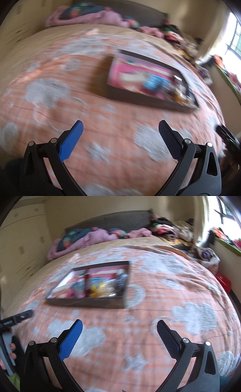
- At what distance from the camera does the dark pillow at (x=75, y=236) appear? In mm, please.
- 1209 mm
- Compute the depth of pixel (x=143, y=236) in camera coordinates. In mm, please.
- 1198 mm
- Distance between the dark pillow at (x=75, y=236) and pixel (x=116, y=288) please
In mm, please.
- 1556 mm
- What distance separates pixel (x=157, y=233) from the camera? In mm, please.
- 1264 mm
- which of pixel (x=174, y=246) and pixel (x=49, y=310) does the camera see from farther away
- Pixel (x=174, y=246)
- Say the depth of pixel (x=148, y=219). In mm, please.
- 1393 mm
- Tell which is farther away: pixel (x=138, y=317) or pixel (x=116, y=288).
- Pixel (x=116, y=288)
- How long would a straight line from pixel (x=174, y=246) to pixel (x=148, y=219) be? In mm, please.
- 877 mm
